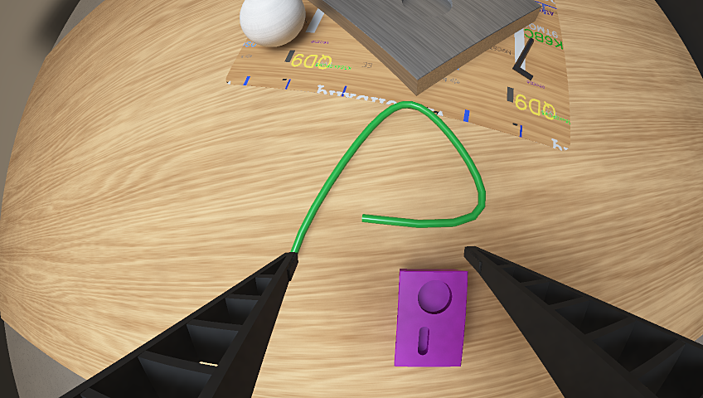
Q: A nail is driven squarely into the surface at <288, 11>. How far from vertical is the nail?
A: About 64°.
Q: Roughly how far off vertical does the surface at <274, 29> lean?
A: About 12°.
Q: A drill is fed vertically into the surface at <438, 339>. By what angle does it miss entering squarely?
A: About 0°.
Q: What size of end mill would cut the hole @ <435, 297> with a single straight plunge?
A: About 2.1 centimeters.
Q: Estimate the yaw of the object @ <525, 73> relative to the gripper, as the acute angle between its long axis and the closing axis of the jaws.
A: About 51°.
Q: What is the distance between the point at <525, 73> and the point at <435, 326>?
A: About 23.0 centimeters.
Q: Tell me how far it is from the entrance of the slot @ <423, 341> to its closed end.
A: About 0.9 centimeters.
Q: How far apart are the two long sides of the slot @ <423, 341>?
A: About 0.6 centimeters.
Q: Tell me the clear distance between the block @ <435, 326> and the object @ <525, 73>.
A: About 18.6 centimeters.
